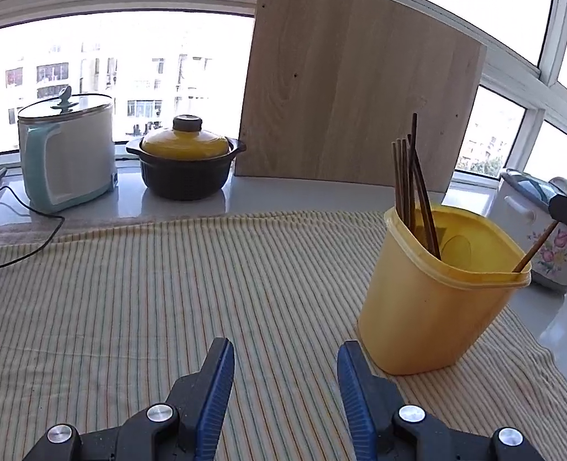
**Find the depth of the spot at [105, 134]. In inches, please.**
Relative to the camera, the spot at [105, 134] sits at a depth of 18.3 in.

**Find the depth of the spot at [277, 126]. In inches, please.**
Relative to the camera, the spot at [277, 126] sits at a depth of 24.5 in.

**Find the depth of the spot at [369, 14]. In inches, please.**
Relative to the camera, the spot at [369, 14] sits at a depth of 21.7 in.

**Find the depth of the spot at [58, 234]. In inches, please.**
Relative to the camera, the spot at [58, 234] sits at a depth of 15.6 in.

